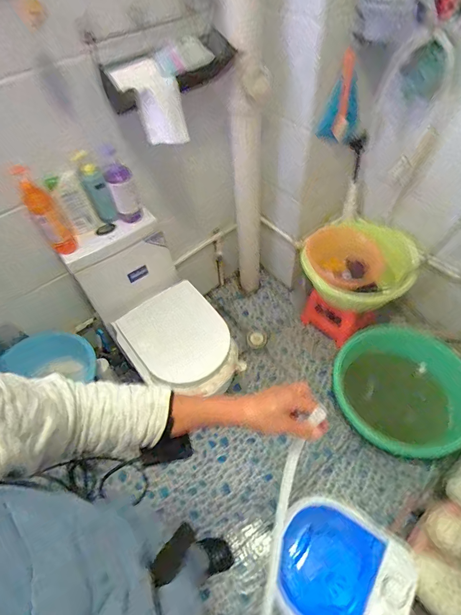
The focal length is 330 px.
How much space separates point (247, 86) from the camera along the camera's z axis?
47.22 inches

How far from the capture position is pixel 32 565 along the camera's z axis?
20.6 cm

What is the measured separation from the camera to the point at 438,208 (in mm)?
1463

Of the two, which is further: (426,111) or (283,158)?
(283,158)

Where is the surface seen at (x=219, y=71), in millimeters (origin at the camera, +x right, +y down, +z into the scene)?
(-37, -789, 1116)

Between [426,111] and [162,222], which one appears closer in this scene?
[426,111]

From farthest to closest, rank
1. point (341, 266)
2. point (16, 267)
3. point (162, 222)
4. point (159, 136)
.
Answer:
point (341, 266)
point (162, 222)
point (16, 267)
point (159, 136)

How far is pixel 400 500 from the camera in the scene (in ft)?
4.309

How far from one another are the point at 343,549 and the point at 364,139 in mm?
1439

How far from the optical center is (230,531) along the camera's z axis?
1300 millimetres

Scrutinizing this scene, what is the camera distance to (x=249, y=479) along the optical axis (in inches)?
55.05

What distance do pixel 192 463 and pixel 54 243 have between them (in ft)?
3.451

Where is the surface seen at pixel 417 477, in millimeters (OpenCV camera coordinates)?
(747, 680, 1336)

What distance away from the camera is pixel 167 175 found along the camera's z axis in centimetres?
135.6

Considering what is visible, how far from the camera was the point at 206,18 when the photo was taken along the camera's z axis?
3.708ft

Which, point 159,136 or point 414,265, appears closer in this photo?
point 159,136

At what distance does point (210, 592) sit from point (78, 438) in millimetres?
1175

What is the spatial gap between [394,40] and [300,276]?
3.701ft

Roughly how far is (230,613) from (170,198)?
156.9 centimetres

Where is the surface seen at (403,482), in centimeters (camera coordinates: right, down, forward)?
(69.7, 70.5, 135.0)

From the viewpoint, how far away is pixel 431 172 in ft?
4.515

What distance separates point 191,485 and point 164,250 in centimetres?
98.7

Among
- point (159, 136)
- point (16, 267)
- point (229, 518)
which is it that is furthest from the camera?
point (229, 518)
